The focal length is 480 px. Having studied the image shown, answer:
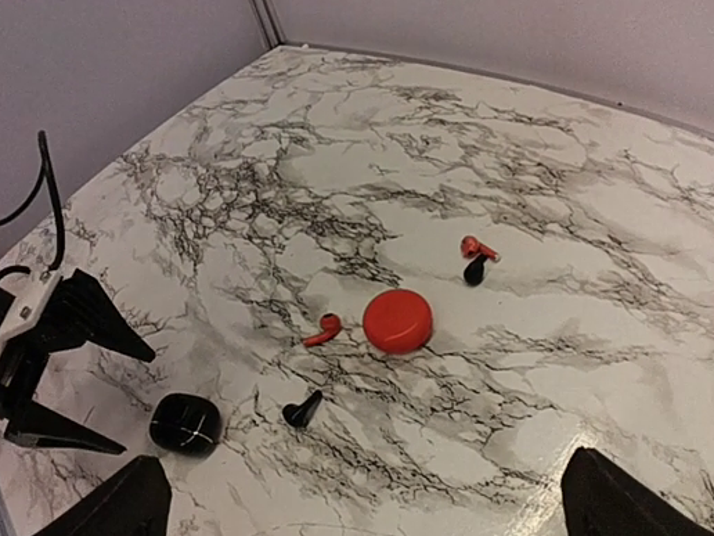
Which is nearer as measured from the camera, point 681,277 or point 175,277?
point 681,277

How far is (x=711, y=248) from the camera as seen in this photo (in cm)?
30.9

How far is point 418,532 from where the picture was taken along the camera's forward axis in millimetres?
246

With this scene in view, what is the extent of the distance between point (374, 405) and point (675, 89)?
446mm

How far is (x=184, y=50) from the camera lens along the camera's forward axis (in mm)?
750

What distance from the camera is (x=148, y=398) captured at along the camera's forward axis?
1.175 ft

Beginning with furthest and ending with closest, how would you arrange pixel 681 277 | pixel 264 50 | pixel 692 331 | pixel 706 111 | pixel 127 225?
pixel 264 50
pixel 127 225
pixel 706 111
pixel 681 277
pixel 692 331

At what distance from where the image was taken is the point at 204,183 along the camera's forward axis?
54.9 cm

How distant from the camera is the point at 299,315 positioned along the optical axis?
0.377m

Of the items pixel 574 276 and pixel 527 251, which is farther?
pixel 527 251

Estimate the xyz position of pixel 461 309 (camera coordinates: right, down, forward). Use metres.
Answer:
(0.076, 0.030, 0.342)

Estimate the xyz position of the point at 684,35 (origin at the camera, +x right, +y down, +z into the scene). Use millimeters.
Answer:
(330, -230, 361)

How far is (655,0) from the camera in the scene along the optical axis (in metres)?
0.358

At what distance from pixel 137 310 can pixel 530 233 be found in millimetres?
366

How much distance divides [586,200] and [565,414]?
7.80 inches

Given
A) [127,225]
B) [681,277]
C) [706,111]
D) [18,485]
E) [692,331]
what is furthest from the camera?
[127,225]

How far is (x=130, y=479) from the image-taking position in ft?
0.279

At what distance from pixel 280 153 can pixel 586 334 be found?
39.3 cm

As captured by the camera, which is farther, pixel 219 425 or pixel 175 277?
pixel 175 277

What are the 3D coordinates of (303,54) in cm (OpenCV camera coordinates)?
(-9.1, -35.8, 74.7)

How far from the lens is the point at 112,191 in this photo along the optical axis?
60.6 cm

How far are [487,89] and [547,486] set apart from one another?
1.479 feet

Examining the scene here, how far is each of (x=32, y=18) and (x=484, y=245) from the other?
709mm
